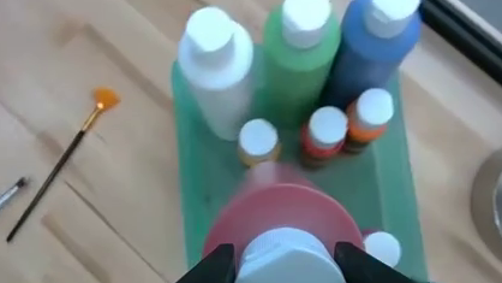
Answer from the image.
Q: To stop the cap at (306, 9) from being pushed sideways into the bottle at (215, 53), which side of the cap at (306, 9) should a stopper go on, right or left, as the camera sees it?
A: Left.
Q: Reading the image from left to right, which do you come to first, the cap at (306, 9) or the bottle at (215, 53)?
A: The bottle.
